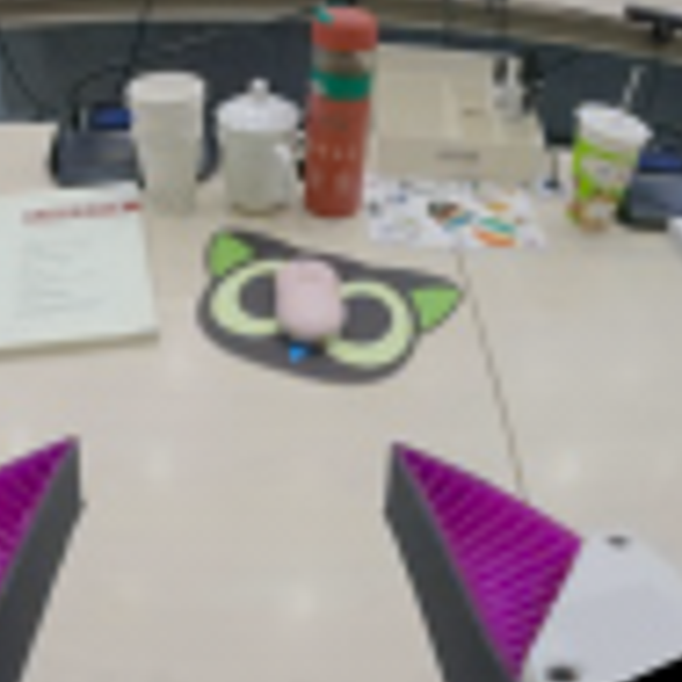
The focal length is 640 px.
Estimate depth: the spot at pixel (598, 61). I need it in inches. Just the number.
81.1
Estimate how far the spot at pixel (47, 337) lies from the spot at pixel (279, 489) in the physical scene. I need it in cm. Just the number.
23.8
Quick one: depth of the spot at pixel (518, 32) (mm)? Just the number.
1634
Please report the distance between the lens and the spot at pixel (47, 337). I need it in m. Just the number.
0.500
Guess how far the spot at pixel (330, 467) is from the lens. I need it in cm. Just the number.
45.7
